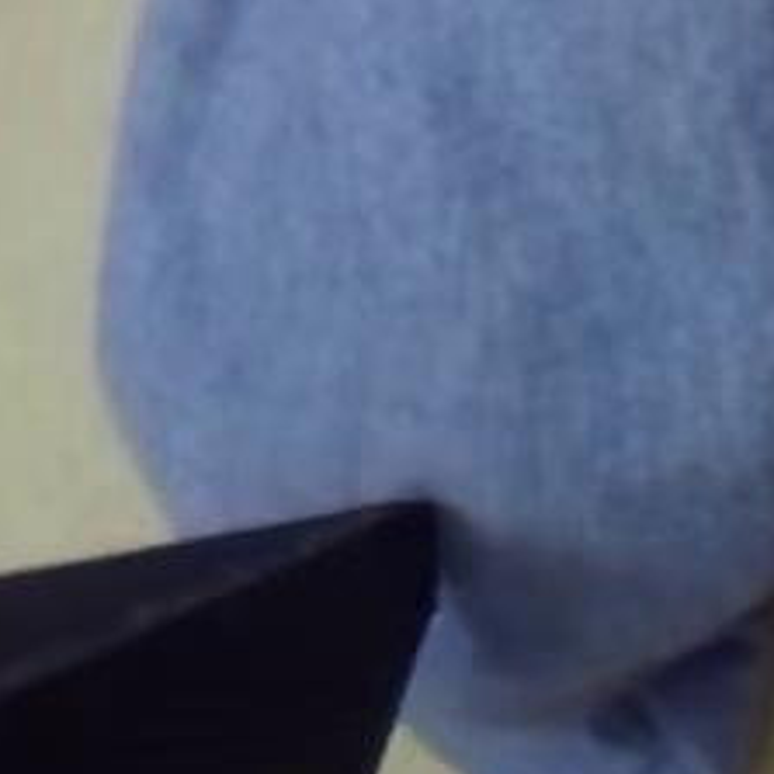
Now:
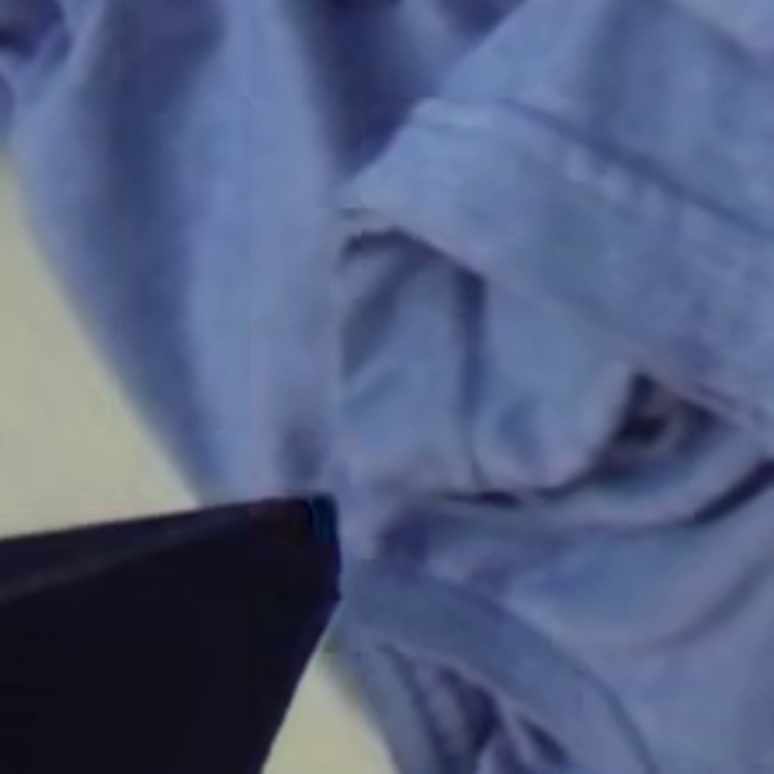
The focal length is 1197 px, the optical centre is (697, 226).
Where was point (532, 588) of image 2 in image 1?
out of view
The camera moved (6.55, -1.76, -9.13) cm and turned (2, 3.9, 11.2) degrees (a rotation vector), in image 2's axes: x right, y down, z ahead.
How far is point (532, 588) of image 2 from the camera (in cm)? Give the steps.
Match in image 1: out of view, so can't triangulate
Depth: about 16.3 cm
